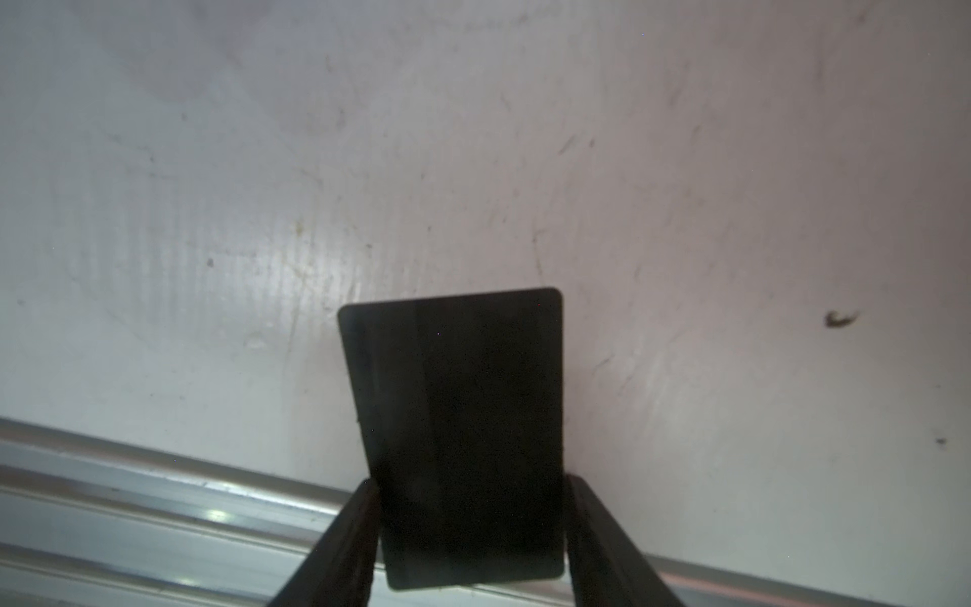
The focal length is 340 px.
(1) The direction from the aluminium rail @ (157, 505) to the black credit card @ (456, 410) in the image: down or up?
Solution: Up.
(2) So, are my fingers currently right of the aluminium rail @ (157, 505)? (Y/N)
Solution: Y.
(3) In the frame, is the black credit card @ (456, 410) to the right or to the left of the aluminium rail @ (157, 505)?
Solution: Right.
